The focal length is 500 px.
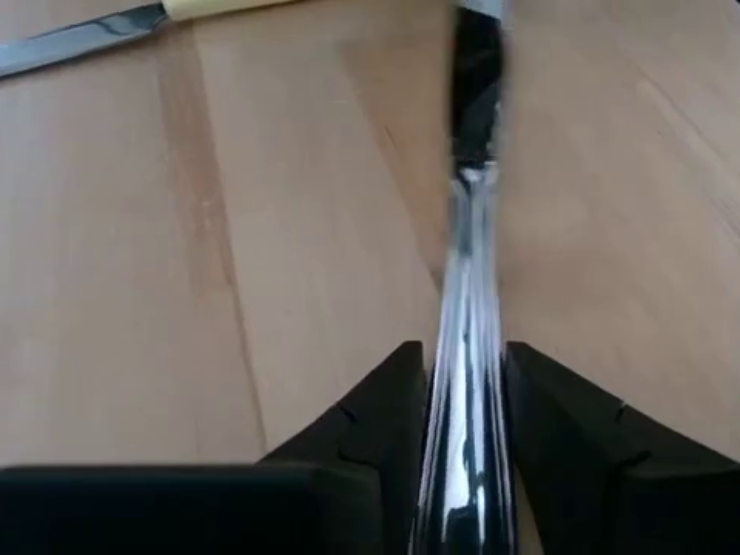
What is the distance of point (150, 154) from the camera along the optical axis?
0.134 metres

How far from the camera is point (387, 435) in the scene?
0.219ft

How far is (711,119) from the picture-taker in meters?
0.116

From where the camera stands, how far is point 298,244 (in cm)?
11.4

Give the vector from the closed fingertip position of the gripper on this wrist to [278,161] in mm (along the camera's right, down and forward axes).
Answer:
(-43, -49, 20)

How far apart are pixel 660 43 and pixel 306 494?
0.152m

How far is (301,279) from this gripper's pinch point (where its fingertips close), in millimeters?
41

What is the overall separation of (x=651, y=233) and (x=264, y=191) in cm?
8.9

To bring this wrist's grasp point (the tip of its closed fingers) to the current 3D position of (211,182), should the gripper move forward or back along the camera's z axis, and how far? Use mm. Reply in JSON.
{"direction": "forward", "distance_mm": 18}

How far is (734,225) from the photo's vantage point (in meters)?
0.102

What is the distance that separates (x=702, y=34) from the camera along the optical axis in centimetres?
13.2

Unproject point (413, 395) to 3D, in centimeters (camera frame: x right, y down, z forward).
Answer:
(0.8, 2.0, 8.4)

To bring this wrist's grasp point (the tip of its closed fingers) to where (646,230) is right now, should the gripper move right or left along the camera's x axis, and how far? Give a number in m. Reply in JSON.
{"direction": "right", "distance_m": 0.040}

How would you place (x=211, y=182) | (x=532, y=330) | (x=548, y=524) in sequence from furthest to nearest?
(x=211, y=182) > (x=532, y=330) > (x=548, y=524)

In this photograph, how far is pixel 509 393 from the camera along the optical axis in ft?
0.315

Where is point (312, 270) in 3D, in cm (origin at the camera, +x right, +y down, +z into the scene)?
(-1.2, -0.1, 11.0)

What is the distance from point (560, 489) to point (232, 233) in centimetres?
8.6

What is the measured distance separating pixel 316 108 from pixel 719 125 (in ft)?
0.338

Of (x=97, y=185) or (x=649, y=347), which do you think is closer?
(x=649, y=347)

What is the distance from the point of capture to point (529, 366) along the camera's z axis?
9.0cm

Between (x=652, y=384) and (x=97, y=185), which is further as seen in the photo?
(x=97, y=185)

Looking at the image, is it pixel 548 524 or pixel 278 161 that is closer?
pixel 548 524

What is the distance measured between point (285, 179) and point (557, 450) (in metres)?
0.086

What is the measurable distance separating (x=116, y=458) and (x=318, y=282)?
4.9cm

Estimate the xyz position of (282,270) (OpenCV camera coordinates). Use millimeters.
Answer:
(-19, -1, 111)

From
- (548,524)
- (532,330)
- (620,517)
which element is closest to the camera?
(620,517)

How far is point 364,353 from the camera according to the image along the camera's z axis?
0.328ft
